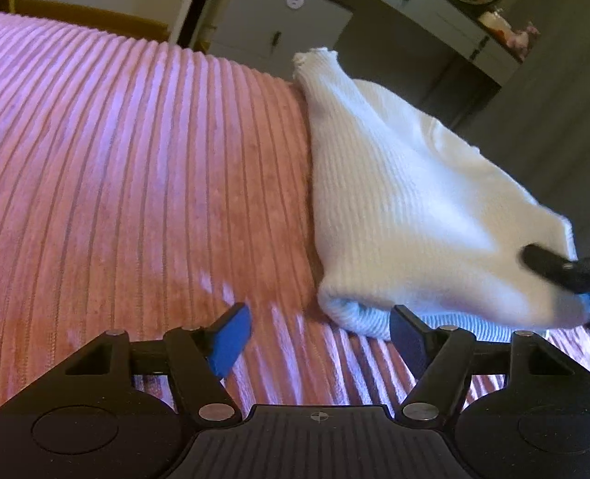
Who's closer to the camera, the point at (475, 296) or the point at (585, 201)?
the point at (475, 296)
Compare the point at (346, 134) with the point at (395, 29): which one is closer to the camera?
the point at (346, 134)
depth from camera for the point at (97, 81)
Report lengths in cm. A rough figure will do.
21 centimetres
The point at (294, 122) is how far from the camera? Report lengths in cm. A rough figure will do.
28 centimetres
Depth reading at the point at (118, 202)? Report lengths in cm. A rough figure will do.
16 centimetres
